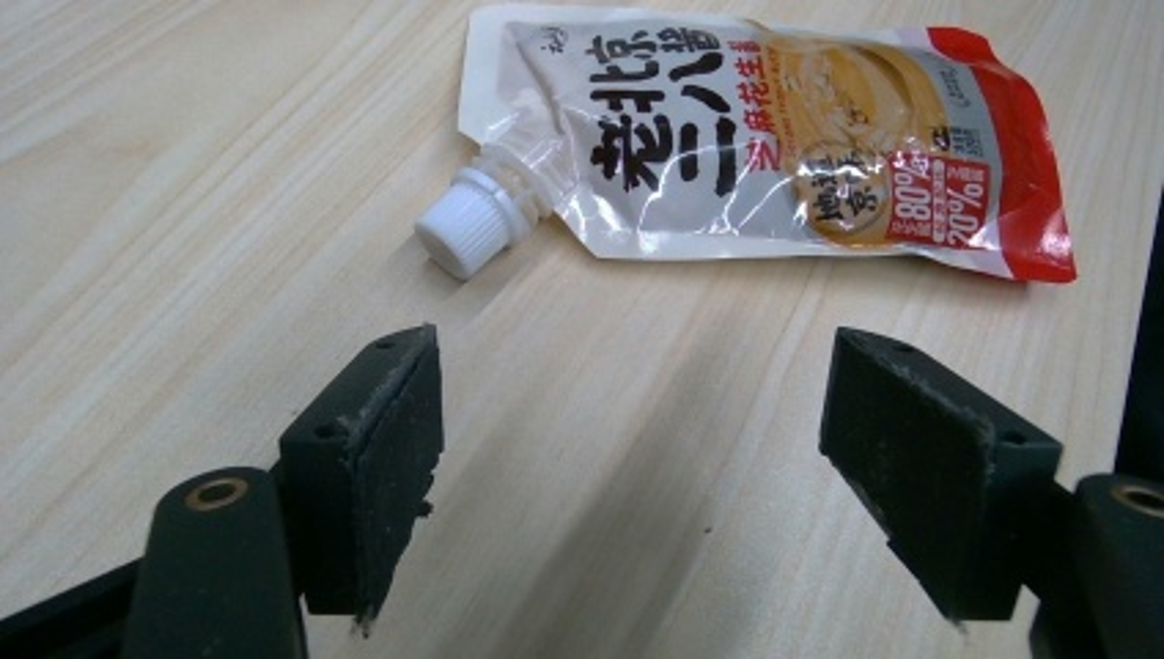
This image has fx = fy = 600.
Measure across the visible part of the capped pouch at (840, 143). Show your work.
True size ≈ 15.6 cm
Edges: (473, 142), (1053, 145)
Size in pixels = √((1053 - 473)² + (145 - 142)²) = 580 px
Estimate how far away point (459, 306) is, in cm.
13.9
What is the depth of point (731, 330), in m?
0.15
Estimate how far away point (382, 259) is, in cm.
14.1
